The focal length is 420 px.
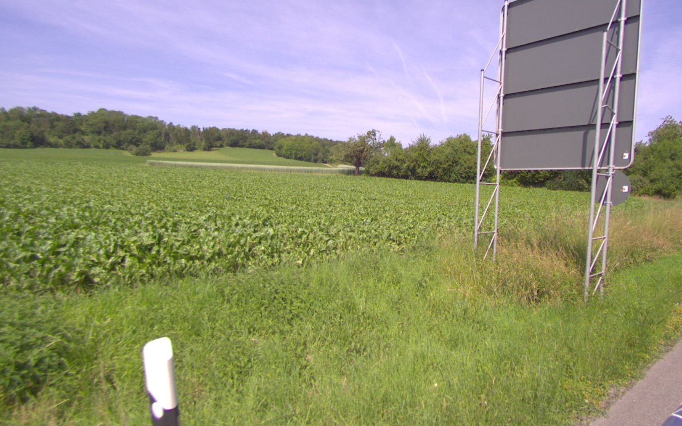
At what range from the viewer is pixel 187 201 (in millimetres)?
17725

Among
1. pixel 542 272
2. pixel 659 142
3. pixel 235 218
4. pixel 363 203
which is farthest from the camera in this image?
pixel 659 142

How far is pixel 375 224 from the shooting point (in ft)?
40.0

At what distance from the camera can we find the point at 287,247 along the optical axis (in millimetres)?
7741

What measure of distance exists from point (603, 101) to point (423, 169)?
182 ft

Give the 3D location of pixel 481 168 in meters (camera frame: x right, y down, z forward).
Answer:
(2.75, -0.84, 8.10)

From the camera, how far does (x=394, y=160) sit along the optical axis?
62785mm

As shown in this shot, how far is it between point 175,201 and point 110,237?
1104 cm

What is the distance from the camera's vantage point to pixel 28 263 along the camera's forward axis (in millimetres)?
5607

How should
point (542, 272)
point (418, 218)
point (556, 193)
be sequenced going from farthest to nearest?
point (556, 193) > point (418, 218) > point (542, 272)

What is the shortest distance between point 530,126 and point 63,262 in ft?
26.5

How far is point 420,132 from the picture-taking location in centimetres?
6136

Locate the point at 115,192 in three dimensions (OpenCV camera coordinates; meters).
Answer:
(-11.06, -0.96, 20.75)

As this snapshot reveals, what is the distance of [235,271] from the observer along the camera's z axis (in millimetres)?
6136

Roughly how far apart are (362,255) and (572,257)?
436 centimetres

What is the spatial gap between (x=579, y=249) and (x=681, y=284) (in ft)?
6.06

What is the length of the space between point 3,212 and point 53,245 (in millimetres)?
5580

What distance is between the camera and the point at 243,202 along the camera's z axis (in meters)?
19.3

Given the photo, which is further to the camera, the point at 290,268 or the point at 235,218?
the point at 235,218

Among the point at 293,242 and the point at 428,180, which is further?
the point at 428,180

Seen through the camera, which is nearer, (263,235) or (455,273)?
(455,273)

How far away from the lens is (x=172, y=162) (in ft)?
250

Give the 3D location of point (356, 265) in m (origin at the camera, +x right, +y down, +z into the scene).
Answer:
(0.24, 0.80, 6.67)
